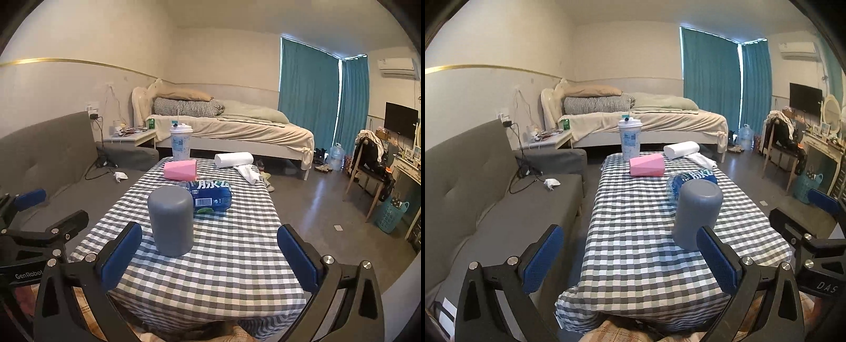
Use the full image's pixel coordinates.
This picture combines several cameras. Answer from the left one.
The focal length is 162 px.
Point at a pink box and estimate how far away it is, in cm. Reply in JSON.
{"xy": [180, 170], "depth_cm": 46.2}
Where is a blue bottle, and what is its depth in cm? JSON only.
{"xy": [213, 197], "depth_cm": 32.9}
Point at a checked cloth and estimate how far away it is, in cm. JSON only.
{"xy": [211, 263], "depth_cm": 23.1}
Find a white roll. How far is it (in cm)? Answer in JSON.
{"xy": [233, 159], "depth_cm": 59.3}
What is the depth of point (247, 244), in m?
0.27
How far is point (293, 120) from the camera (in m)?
2.95
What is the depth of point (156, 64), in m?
1.98
